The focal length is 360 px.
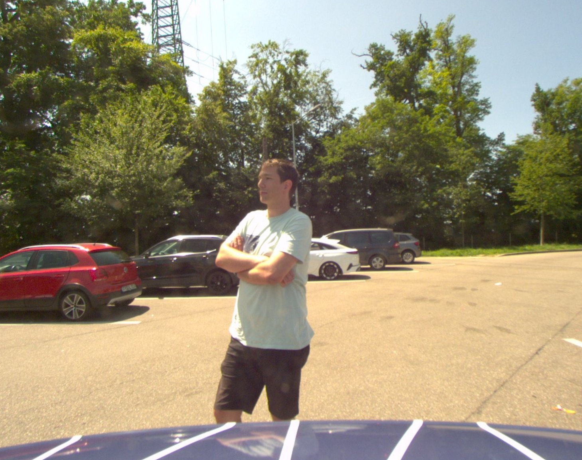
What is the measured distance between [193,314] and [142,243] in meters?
16.4

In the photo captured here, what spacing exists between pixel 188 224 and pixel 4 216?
9456 mm

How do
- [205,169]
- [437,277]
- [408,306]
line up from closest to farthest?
[408,306], [437,277], [205,169]

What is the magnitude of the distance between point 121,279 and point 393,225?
2584 cm

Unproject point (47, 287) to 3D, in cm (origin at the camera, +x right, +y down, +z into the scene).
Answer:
(-459, 108, 690)

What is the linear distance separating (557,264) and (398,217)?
14867 mm

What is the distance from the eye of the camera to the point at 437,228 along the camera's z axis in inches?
1262

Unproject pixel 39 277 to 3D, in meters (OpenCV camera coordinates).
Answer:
(-4.67, 0.89, 6.82)

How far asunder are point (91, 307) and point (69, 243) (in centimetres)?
1605

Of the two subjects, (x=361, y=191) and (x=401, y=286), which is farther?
(x=361, y=191)

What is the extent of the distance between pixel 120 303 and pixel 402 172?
23698 millimetres

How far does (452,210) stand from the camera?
2896cm

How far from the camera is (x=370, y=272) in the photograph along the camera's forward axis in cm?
1481

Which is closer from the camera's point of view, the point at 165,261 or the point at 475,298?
the point at 475,298

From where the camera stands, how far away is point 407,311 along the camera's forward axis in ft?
24.5

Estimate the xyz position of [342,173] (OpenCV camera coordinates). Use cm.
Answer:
(377, -403, 2624)

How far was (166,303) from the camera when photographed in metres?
9.34

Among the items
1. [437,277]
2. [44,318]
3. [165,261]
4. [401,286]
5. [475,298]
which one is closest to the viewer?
[44,318]

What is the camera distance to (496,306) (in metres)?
7.75

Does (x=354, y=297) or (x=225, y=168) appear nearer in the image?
(x=354, y=297)

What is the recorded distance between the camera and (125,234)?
2172cm

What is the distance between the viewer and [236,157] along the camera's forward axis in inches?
1148

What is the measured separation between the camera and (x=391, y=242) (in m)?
14.5
